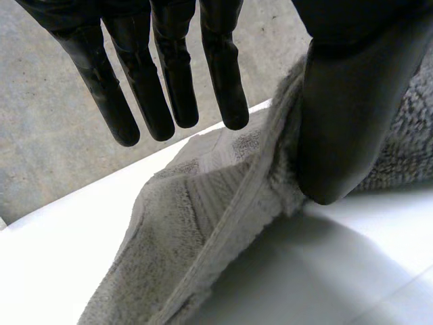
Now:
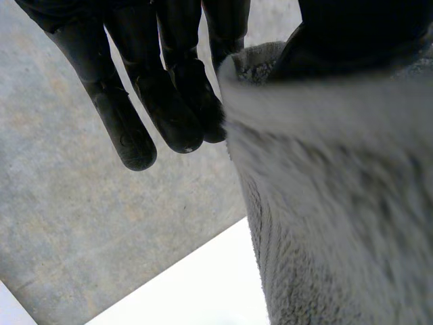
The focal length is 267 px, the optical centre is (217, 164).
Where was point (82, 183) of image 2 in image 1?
[38, 59]
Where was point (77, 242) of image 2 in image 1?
[31, 123]
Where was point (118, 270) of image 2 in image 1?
[75, 159]
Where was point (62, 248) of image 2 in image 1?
[15, 126]
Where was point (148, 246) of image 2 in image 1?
[107, 139]
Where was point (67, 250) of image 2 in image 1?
[20, 129]
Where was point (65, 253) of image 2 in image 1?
[19, 132]
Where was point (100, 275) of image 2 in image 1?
[55, 161]
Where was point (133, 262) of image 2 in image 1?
[91, 153]
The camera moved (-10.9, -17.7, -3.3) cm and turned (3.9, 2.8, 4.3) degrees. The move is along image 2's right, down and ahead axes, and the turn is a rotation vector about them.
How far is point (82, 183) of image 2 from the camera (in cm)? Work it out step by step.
In image 1: (38, 59)
Lens distortion: small
Without the rotation = (38, 59) rotated by (-3.9, -2.8, -4.3) degrees = (16, 90)
Disparity in y = 90 - 183 = -93 px
Pixels from centre = 90 - 164 = -74 px
Depth = (focal length × move down - pixels from centre × move ahead) / disparity = (267 × (-17.7) - (-74) × (-3.3)) / (-93) = (-4725.9 - 244.2) / (-93) = -4970.1 / (-93) = 53.4 cm
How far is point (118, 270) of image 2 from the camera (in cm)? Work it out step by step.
In image 1: (75, 159)
Lens distortion: small
Without the rotation = (75, 159) rotated by (-3.9, -2.8, -4.3) degrees = (58, 189)
Disparity in y = 189 - 270 = -81 px
Pixels from centre = 189 - 164 = 25 px
Depth = (focal length × move down - pixels from centre × move ahead) / disparity = (267 × (-17.7) - 25 × (-3.3)) / (-81) = (-4725.9 - (-82.5)) / (-81) = -4643.4 / (-81) = 57.3 cm
